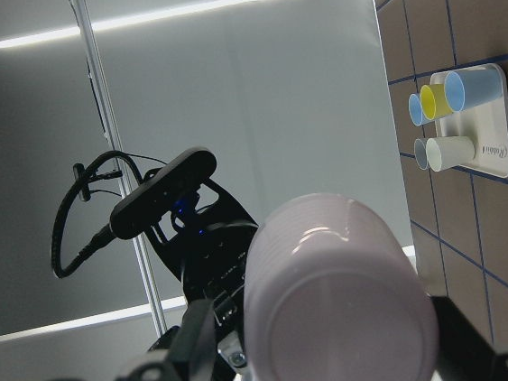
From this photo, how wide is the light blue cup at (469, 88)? 6.6 cm
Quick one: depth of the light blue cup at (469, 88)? 74.8 cm
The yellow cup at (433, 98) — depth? 88.7 cm
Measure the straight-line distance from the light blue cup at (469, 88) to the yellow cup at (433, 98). 14.0 cm
